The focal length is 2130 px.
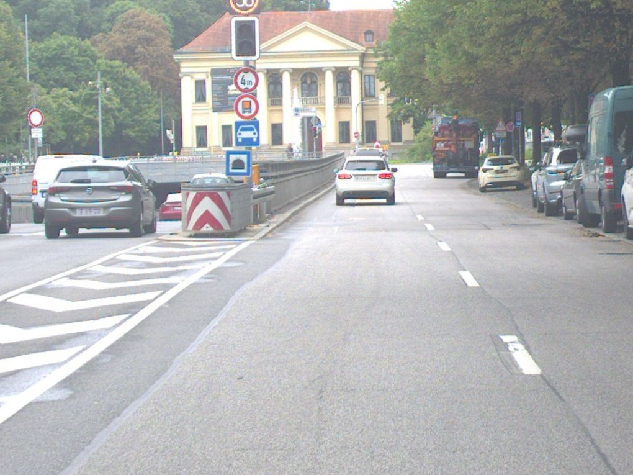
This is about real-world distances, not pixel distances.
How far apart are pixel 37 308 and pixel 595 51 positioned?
47.9 metres

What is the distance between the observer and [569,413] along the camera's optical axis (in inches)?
486

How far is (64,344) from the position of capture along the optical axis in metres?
17.2

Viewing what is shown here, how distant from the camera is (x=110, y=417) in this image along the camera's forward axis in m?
12.3

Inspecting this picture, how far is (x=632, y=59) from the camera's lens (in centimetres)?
6355

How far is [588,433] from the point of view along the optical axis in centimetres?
1125

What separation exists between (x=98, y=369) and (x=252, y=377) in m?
1.23

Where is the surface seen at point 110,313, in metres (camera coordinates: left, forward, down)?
(1.93, 20.17, 0.71)

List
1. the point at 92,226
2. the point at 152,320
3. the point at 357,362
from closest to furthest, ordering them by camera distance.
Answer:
the point at 357,362
the point at 152,320
the point at 92,226

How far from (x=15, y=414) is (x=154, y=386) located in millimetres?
1661

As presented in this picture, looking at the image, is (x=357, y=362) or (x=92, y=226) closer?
(x=357, y=362)

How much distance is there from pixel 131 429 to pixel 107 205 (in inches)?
1059

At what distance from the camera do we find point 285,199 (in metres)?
47.5

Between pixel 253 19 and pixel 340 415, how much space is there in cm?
3681

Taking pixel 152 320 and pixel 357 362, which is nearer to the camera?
pixel 357 362

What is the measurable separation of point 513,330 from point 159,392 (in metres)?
5.39

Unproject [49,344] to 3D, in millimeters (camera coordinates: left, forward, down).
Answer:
(2137, 17226, 849)

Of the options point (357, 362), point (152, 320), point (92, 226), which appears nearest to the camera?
point (357, 362)

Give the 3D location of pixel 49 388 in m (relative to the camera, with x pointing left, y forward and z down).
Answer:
(1.69, 13.64, 0.95)

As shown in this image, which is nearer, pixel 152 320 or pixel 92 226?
pixel 152 320

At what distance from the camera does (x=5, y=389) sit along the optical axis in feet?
45.8

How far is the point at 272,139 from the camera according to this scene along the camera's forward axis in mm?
48754

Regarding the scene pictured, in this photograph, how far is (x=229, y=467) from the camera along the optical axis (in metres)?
10.2
